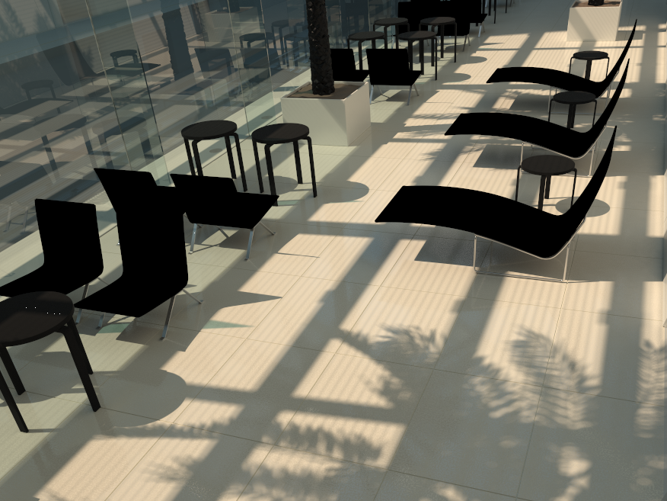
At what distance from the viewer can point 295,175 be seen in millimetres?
9108

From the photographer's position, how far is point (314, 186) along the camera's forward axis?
8322 millimetres

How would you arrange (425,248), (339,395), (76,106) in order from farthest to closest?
(76,106)
(425,248)
(339,395)

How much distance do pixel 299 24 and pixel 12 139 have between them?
6579 millimetres

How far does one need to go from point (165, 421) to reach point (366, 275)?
8.28 ft

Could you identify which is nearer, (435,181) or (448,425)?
(448,425)

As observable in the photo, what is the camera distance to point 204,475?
13.8 ft

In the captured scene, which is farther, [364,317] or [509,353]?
[364,317]

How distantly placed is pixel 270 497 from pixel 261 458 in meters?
0.37

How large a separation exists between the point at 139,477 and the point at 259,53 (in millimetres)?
7291

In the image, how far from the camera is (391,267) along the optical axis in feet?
21.6

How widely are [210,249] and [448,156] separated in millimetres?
3725

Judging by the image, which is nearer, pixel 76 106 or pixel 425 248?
pixel 425 248

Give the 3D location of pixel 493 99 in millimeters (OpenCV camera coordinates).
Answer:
(2677, -2468, 11598)

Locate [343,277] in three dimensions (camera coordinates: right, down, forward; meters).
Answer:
(0.10, 0.27, 6.47)

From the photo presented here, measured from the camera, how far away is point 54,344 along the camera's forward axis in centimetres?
582

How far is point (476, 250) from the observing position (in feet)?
22.2

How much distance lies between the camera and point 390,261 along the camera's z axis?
6.70 m

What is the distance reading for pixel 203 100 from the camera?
9.60 metres

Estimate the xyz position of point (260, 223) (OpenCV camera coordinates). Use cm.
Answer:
(-77, -27, 721)

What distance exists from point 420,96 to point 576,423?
8.67m

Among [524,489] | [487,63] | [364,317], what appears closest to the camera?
[524,489]

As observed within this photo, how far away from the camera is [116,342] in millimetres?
5765
